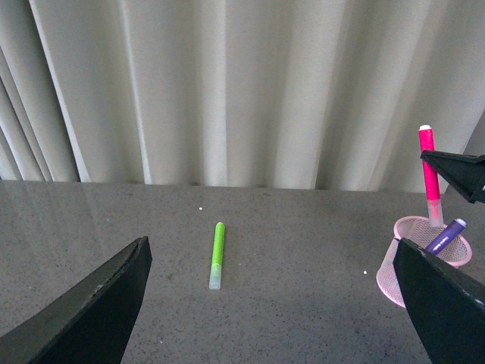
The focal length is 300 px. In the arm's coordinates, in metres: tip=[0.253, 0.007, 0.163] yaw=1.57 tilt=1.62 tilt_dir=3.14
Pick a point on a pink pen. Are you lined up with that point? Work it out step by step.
Pink pen: at (427, 142)
Where the gripper would land if it went straight down: below the picture
Error right in the picture ≈ 0.194 m
Error up in the picture ≈ 0.228 m
Picture right, in the arm's axes = (cos(yaw), sin(yaw)) = (cos(1.57), sin(1.57)) = (0.001, 1.000)
Picture up, in the arm's axes = (-sin(yaw), cos(yaw)) = (-1.000, 0.001)
Move = error right × picture right + error up × picture up = 0.194 × (0.001, 1.000) + 0.228 × (-1.000, 0.001) = (-0.228, 0.194) m
Goal = tip + move = (0.253, 0.007) + (-0.228, 0.194) = (0.025, 0.201) m
Length of the move = √((-0.228)² + 0.194²) = 0.299 m
Lined up (within 0.02 m)? 0.299 ≥ 0.02, so no
